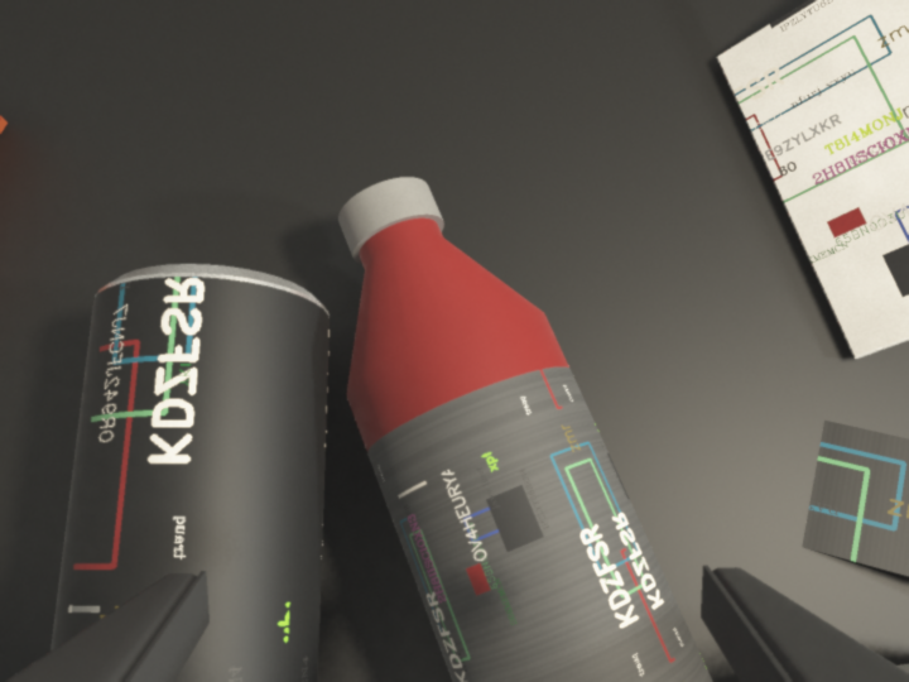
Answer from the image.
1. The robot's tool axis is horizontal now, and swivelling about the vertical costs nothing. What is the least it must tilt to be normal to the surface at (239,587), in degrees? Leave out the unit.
57
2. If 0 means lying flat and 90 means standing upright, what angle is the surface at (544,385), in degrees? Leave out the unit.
34
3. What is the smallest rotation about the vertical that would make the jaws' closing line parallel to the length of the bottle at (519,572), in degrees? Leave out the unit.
69
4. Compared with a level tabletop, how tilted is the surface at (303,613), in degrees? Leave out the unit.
70
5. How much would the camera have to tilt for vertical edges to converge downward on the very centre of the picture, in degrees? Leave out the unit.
16
